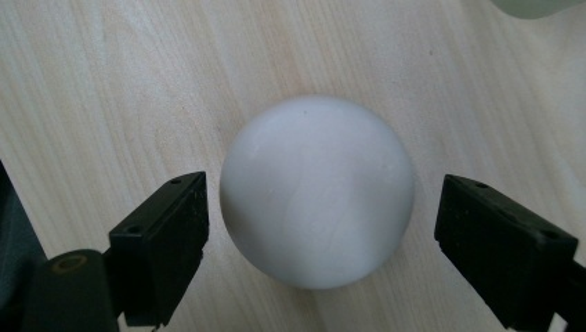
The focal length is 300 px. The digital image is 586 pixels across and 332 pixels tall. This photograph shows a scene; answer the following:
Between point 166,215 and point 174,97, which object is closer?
point 166,215

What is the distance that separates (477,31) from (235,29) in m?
0.100

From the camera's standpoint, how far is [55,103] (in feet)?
0.419

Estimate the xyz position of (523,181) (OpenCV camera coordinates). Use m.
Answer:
(0.101, 0.007, 0.131)

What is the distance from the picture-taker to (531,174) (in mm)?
131

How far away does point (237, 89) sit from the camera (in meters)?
0.127

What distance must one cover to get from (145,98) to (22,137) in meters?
0.057

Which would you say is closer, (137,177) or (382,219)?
(382,219)

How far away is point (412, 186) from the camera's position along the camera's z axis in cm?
10.0

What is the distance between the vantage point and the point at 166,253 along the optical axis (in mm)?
68

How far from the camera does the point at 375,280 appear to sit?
0.137 metres

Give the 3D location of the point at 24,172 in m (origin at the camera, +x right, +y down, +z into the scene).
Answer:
(-0.118, 0.003, 0.131)

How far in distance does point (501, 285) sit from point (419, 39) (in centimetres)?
9.8

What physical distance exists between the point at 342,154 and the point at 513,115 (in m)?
0.087

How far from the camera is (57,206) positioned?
133 millimetres

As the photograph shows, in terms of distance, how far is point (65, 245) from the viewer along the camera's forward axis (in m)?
0.135

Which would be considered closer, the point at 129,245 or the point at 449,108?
the point at 129,245

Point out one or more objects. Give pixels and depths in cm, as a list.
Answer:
- white ball (318, 190): 9.6 cm
